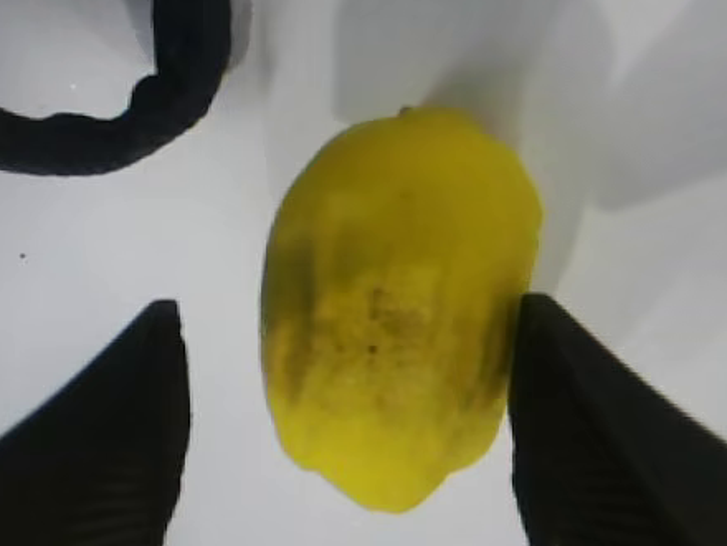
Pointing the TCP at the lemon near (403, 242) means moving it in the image up.
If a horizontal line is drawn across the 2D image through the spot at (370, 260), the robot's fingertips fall below it.
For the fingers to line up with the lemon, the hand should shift 0.01 m right.
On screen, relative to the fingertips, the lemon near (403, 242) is higher.
